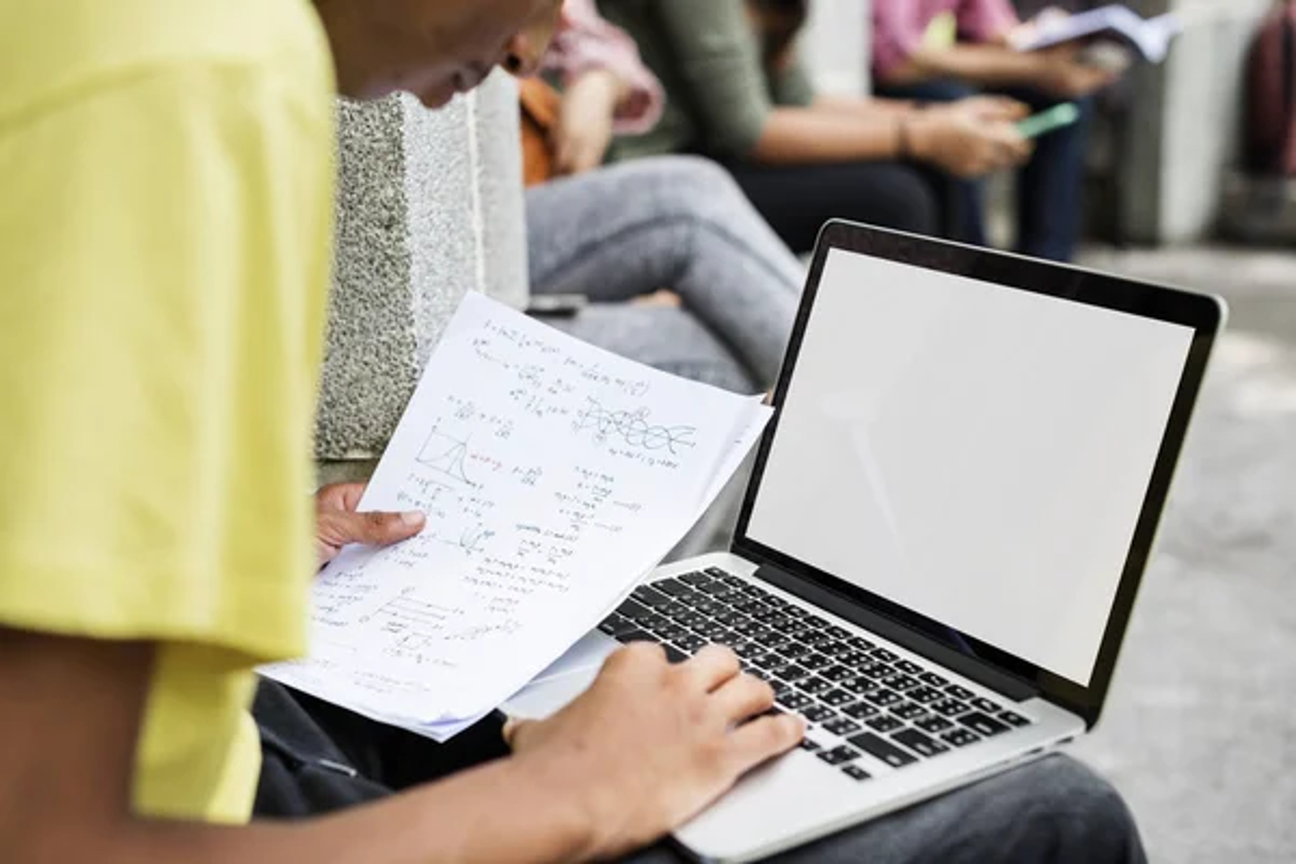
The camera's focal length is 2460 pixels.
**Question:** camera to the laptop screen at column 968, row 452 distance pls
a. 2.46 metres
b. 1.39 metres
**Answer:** b. 1.39 metres

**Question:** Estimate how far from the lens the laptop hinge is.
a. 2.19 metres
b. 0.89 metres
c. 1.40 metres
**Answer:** c. 1.40 metres

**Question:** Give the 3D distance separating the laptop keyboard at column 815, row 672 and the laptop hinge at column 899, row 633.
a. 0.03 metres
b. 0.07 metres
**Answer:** b. 0.07 metres

